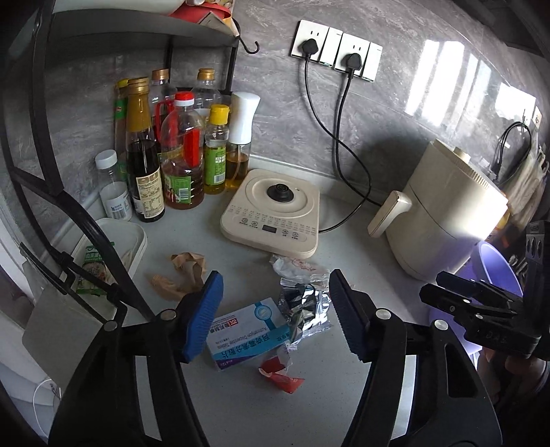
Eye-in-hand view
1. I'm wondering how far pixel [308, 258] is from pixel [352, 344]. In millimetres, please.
approx. 296 mm
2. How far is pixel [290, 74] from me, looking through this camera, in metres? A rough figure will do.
approx. 0.36 m
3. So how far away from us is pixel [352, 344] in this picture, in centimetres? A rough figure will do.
approx. 7 cm
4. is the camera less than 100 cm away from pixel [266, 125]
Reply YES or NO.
YES
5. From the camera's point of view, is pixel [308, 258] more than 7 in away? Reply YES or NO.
YES
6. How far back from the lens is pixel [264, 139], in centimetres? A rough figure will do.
approx. 47 cm
